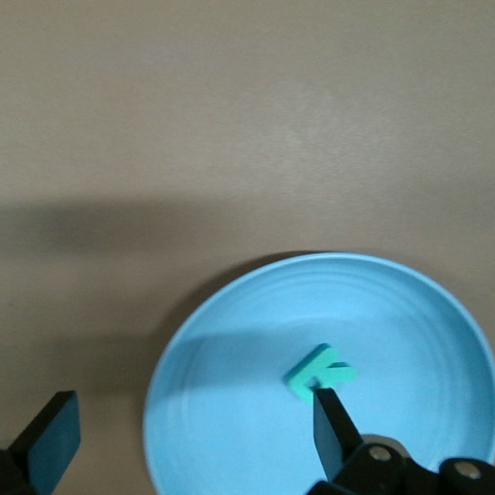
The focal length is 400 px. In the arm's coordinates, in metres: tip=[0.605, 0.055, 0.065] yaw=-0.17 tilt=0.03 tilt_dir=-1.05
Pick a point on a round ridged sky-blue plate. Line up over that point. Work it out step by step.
Round ridged sky-blue plate: at (228, 428)
Where the gripper would land: (200, 344)
Gap right in the image ≈ 0.015 m
Gap up in the image ≈ -0.055 m
Image right, in the arm's axes = (cos(yaw), sin(yaw)) = (cos(-0.17), sin(-0.17)) = (0.986, -0.169)
Image up, in the arm's axes = (-sin(yaw), cos(yaw)) = (0.169, 0.986)
Move = gap right × image right + gap up × image up = 0.015 × (0.986, -0.169) + (-0.055) × (0.169, 0.986) = (0.005, -0.057) m
New position = tip + move = (0.605, 0.055) + (0.005, -0.057) = (0.610, -0.002) m
Distance to move = √(0.005² + (-0.057)²) = 0.057 m
Lined up already (within 0.02 m)? 0.057 ≥ 0.02, so no
